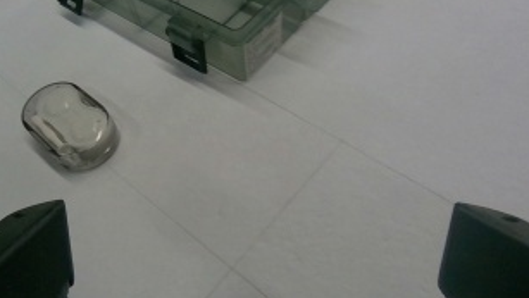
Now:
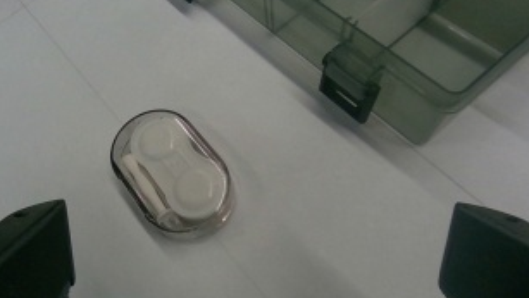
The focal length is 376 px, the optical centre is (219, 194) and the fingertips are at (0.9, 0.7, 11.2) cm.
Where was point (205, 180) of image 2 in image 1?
[92, 121]
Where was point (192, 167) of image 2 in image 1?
[82, 115]
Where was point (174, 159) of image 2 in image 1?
[70, 112]
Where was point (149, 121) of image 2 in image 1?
[49, 91]
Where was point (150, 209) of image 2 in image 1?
[53, 146]
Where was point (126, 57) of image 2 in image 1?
[35, 59]
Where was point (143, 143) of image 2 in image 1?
[46, 106]
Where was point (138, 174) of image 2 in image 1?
[43, 126]
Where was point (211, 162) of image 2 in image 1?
[95, 109]
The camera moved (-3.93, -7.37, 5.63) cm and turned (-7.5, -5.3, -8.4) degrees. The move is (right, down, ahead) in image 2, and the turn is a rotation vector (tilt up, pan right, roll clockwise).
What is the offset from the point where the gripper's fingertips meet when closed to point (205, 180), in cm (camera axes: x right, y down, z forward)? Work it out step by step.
Same point in image 1: (92, 121)
Lens distortion: small
Corrected for the turn = (92, 121) rotated by (7.5, 5.3, 8.4) degrees = (141, 55)
Parallax in y = 55 - 180 = -125 px
Pixels from centre = 55 - 194 = -139 px
Depth = (focal length * move down - pixels from centre * move ahead) / parallax = (376 * (-7.37) - (-139) * 5.63) / (-125) = (-2771.12 - (-782.57)) / (-125) = -1988.55 / (-125) = 15.9 cm
Right of the camera = (x - centre x) * depth / focal length = (205 - 219) * 15.9 / 376 = -0.6 cm
Down from the camera = (y - centre y) * depth / focal length = (180 - 194) * 15.9 / 376 = -0.6 cm
From the fingertips = (right, down, depth) - fingertips = (-0.6, -0.6, 15.9) - (0.9, 0.7, 11.2) = (-1.5, -1.3, 4.7) cm
Would closing now pinch that exact spot? no
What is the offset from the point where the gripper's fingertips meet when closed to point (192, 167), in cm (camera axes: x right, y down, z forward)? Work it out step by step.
Same point in image 1: (82, 115)
Lens distortion: small
Corrected for the turn = (82, 115) rotated by (7.5, 5.3, 8.4) degrees = (132, 48)
Parallax in y = 48 - 167 = -119 px
Pixels from centre = 48 - 194 = -146 px
Depth = (focal length * move down - pixels from centre * move ahead) / parallax = (376 * (-7.37) - (-146) * 5.63) / (-119) = (-2771.12 - (-821.98)) / (-119) = -1949.14 / (-119) = 16.4 cm
Right of the camera = (x - centre x) * depth / focal length = (192 - 219) * 16.4 / 376 = -1.2 cm
Down from the camera = (y - centre y) * depth / focal length = (167 - 194) * 16.4 / 376 = -1.2 cm
From the fingertips = (right, down, depth) - fingertips = (-1.2, -1.2, 16.4) - (0.9, 0.7, 11.2) = (-2.1, -1.9, 5.2) cm
Would closing now pinch that exact spot? no
